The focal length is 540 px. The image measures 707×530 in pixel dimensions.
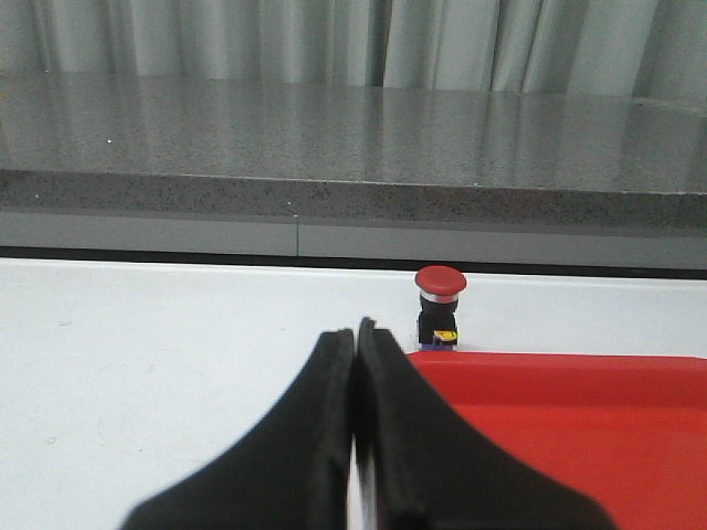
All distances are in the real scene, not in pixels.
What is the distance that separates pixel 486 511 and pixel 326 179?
48.7 cm

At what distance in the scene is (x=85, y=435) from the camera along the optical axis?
350 millimetres

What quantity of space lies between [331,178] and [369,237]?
0.075 metres

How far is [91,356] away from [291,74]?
29.64 inches

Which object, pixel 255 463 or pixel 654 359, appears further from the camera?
pixel 654 359

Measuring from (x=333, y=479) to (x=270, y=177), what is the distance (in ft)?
1.578

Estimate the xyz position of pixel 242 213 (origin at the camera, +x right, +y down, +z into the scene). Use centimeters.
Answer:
(-11.3, -2.7, 54.7)

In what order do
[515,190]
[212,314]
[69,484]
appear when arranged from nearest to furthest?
1. [69,484]
2. [212,314]
3. [515,190]

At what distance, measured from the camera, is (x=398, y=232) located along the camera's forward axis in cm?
56.3

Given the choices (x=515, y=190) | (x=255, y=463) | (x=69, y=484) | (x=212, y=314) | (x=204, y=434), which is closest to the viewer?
(x=255, y=463)

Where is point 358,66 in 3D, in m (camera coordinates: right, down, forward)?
(0.008, -0.331, 1.033)

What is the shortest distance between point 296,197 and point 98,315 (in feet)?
0.679

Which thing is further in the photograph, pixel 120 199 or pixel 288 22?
pixel 288 22

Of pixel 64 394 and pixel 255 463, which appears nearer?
pixel 255 463

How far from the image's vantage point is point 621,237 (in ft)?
1.848

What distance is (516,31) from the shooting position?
999 mm

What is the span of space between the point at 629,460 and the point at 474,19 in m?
0.839

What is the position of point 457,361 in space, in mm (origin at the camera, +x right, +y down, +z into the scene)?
(73, 85, 382)

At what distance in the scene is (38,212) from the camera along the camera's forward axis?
0.549 m

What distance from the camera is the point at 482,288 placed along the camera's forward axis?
54.3 cm

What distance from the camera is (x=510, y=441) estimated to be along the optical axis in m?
0.352

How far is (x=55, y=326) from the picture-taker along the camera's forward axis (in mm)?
459

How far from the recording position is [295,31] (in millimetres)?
1013
